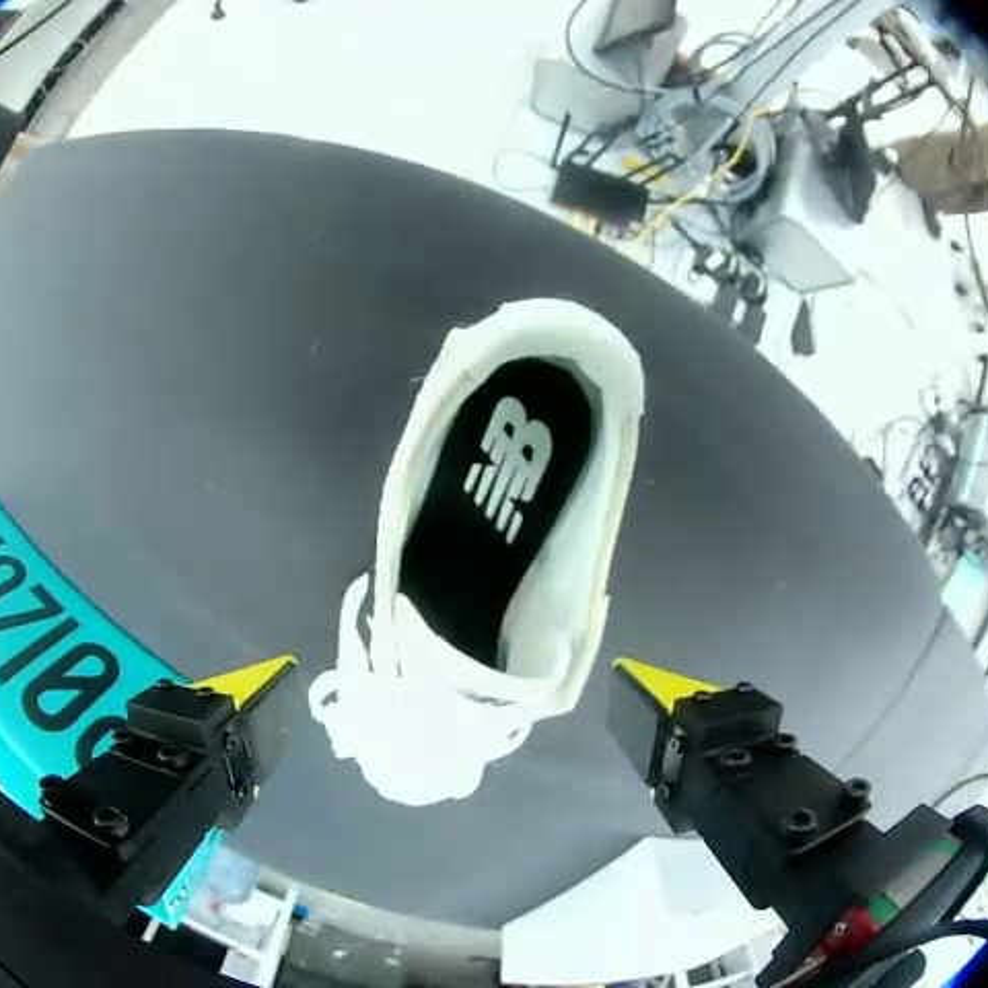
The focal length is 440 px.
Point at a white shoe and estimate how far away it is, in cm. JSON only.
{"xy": [513, 462], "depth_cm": 18.9}
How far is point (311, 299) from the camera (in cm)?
20.8
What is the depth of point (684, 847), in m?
0.303
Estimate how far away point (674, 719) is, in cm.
7.1
